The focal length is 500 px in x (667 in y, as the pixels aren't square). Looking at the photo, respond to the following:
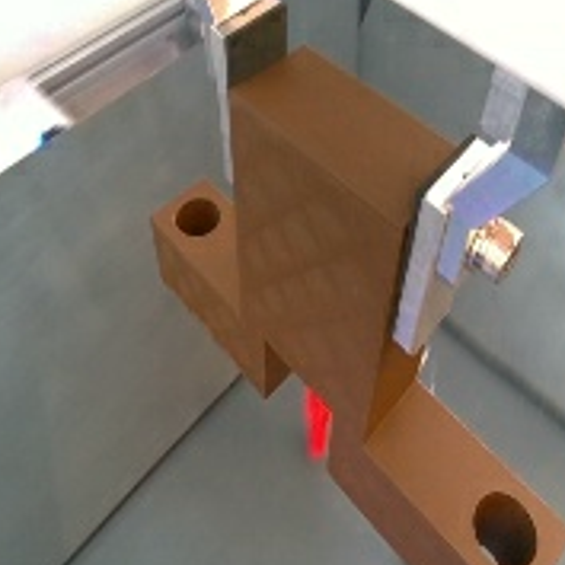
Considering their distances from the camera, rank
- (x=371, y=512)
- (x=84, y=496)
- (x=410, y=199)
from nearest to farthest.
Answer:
(x=410, y=199) → (x=371, y=512) → (x=84, y=496)

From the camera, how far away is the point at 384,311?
130mm

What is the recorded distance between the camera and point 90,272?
0.398 m

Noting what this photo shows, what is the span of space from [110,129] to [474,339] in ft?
1.152

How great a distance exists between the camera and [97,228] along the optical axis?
1.321 ft

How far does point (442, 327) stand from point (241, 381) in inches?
7.95

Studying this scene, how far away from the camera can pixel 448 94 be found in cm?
48.7

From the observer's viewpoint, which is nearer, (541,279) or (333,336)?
(333,336)

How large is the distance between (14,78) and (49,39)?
69mm

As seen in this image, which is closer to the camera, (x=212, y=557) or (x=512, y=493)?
(x=512, y=493)

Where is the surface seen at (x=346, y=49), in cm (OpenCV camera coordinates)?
(6.8, -18.5, 54.2)

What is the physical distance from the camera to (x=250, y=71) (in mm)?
150

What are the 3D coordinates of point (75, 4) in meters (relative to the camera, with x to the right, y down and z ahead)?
(-0.317, -0.318, 0.795)

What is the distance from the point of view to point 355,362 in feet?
0.488

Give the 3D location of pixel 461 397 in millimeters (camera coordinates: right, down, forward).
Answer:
(164, 79, 449)

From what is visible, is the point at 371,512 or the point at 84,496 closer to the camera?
the point at 371,512

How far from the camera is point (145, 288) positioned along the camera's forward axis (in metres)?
0.420

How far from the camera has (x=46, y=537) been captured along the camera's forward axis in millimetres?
369

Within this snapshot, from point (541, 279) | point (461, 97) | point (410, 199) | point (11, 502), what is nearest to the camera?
point (410, 199)

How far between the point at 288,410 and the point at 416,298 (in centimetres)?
33.8

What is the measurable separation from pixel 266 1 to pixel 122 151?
0.973 ft

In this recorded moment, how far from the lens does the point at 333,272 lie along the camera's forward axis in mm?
140

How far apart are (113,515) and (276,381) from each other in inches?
10.04
